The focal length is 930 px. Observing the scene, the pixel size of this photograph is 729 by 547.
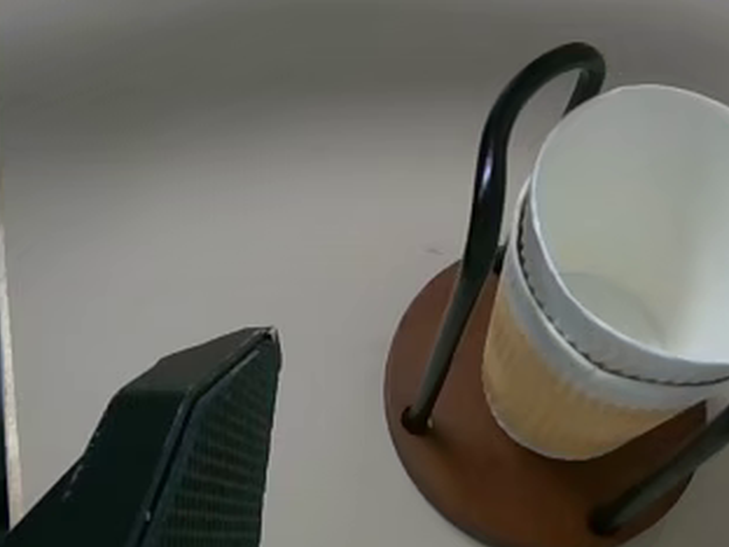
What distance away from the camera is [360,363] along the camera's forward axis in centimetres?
30.5

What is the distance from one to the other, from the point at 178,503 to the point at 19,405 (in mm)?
243

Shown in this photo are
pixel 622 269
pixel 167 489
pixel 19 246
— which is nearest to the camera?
pixel 167 489

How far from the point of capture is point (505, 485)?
283 mm

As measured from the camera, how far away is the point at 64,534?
67 mm

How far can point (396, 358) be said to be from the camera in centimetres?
30.2

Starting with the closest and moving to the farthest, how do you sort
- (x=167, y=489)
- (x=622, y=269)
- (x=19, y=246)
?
(x=167, y=489)
(x=622, y=269)
(x=19, y=246)

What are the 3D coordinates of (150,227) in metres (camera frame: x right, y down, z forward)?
(-0.073, -0.016, 0.324)

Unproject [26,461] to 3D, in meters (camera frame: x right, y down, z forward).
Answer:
(-0.102, 0.057, 0.288)

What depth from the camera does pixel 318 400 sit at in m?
0.298

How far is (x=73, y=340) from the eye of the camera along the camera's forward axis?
0.305m

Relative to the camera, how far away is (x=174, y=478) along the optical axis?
72 mm

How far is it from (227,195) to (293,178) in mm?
24

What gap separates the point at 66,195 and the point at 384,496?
151 mm

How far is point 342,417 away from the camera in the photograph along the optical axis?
0.973 feet

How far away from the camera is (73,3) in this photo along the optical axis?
365 millimetres

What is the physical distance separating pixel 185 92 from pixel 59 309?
0.095 metres

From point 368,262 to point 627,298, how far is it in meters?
0.096

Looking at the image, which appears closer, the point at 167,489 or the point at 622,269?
the point at 167,489

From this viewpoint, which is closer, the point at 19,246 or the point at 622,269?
the point at 622,269

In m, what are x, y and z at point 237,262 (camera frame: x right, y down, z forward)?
(-0.043, -0.004, 0.319)

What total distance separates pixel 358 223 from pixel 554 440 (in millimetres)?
107
